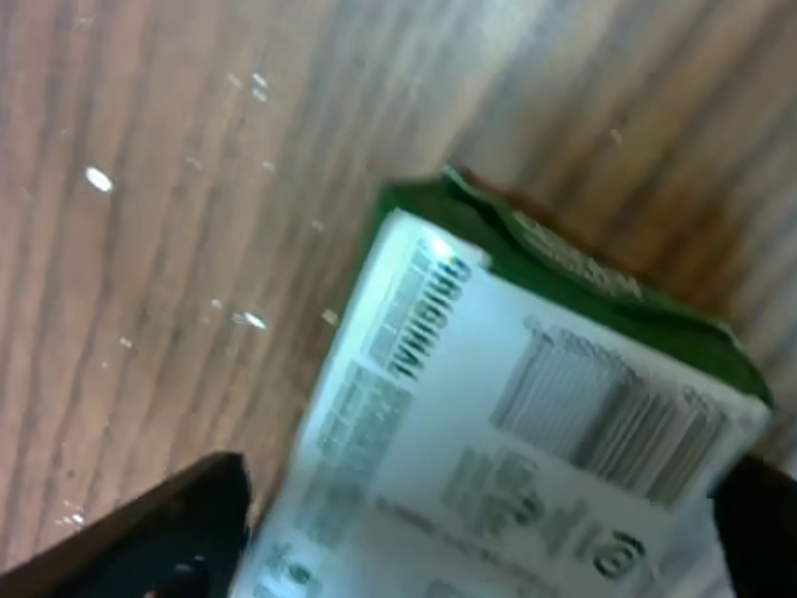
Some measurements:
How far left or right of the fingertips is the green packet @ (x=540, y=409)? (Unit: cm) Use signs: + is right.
0.8

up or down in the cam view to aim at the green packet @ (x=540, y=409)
up

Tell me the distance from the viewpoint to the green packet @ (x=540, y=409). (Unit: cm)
6.9

